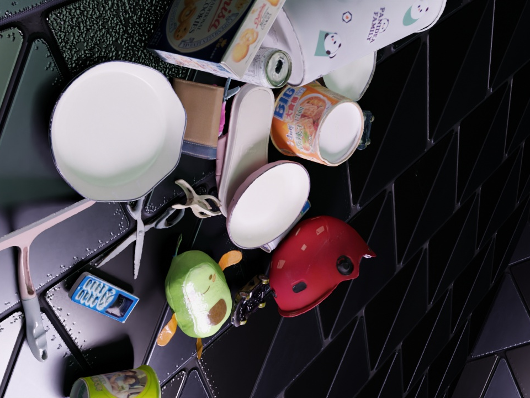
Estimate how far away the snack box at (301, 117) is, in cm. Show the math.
Opposite edges: (314, 81), (314, 161)
True span across the view ~ 15.6 cm
Span in the image = 161 - 81 = 80 px
Focal length ~ 510 px
Depth = focal length * true span / span in the image = 510 * 15.6 / 80 = 99.5 cm
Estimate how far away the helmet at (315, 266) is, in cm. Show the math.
Opposite edges: (274, 300), (362, 238)
True span across the view ~ 22.5 cm
Span in the image = sqrt((362 - 274)**2 + (300 - 238)**2) = 108 px
Depth = focal length * true span / span in the image = 510 * 22.5 / 108 = 106.2 cm
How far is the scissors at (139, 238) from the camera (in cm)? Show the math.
Opposite edges: (170, 207), (134, 279)
True span across the view ~ 13.3 cm
Span in the image = sqrt((170 - 134)**2 + (279 - 207)**2) = 80 px
Depth = focal length * true span / span in the image = 510 * 13.3 / 80 = 84.8 cm
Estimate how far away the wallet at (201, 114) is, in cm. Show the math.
Opposite edges: (198, 82), (198, 157)
True span across the view ~ 11.7 cm
Span in the image = 157 - 82 = 75 px
Depth = focal length * true span / span in the image = 510 * 11.7 / 75 = 79.6 cm
